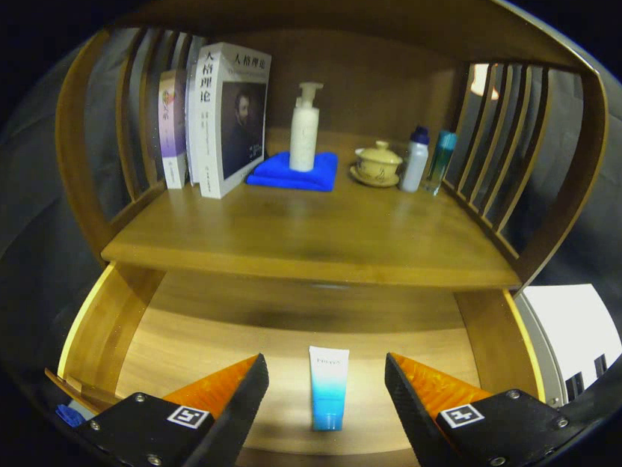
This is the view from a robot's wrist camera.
the lidded cup located at <377, 162> depth ... 36.3 cm
the spot at pixel <380, 97> depth ... 39.7 cm
less depth (the pump bottle located at <303, 126> vs the countertop located at <310, 239>) ... the countertop
the blue-and-white tube located at <328, 389> depth value ... 21.2 cm
the blue cloth located at <294, 178> z distance from camera ... 37.1 cm
